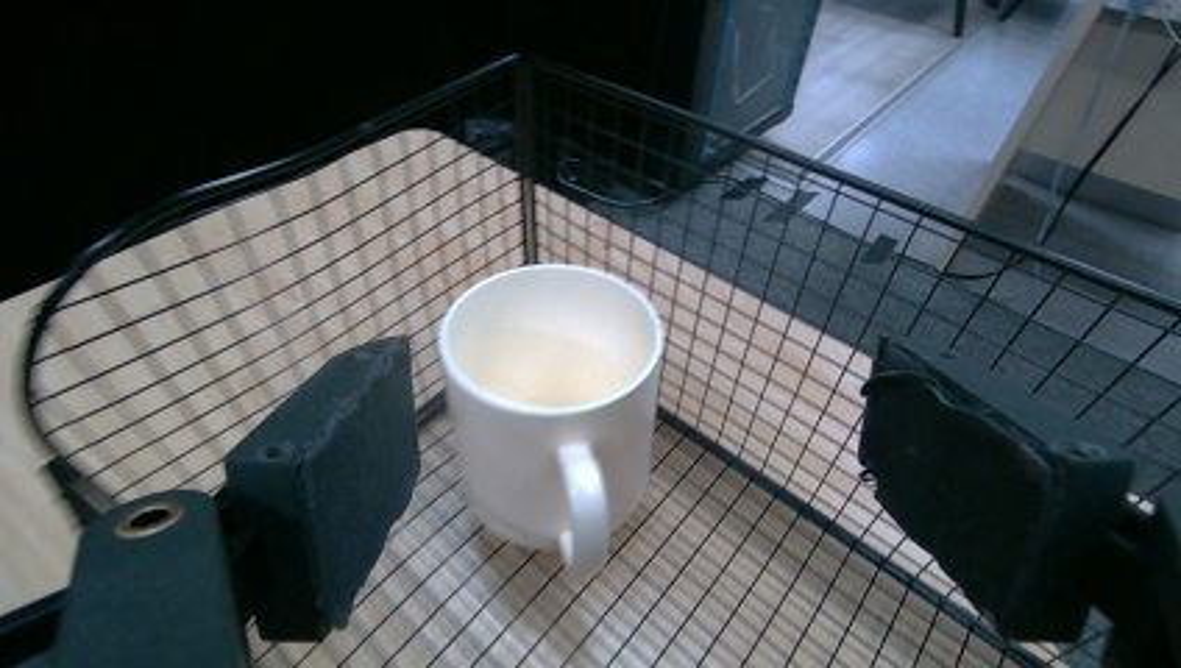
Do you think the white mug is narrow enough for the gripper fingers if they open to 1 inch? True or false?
false
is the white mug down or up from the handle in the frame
up
